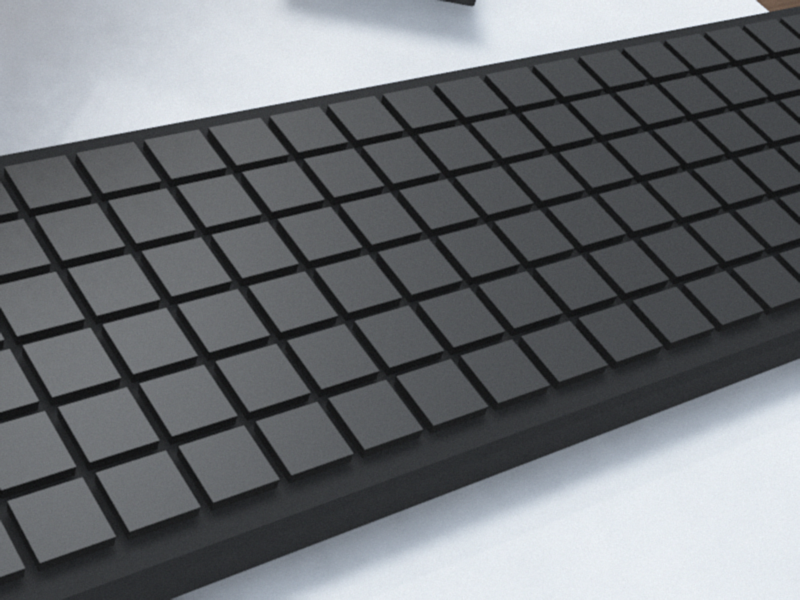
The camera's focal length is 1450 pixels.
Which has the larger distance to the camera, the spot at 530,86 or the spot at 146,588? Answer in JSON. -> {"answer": "spot at 530,86"}
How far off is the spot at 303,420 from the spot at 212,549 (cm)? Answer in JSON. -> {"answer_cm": 3.9}
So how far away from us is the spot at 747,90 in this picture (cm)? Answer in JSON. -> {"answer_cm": 46.8}
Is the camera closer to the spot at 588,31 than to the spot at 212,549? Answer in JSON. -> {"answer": false}
